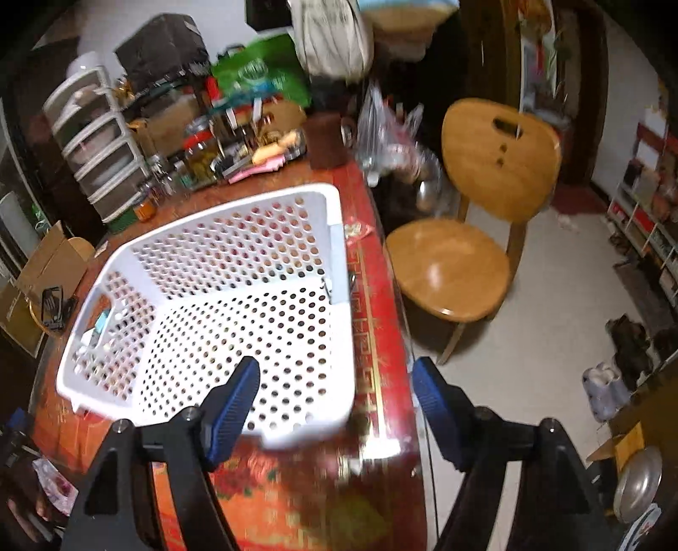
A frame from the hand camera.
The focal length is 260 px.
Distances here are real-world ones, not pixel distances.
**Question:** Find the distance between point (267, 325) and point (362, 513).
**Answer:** 21.5 cm

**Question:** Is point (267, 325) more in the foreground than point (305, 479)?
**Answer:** No

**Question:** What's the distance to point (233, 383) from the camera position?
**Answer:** 9.3 cm

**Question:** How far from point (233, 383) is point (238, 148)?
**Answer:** 67.8 cm

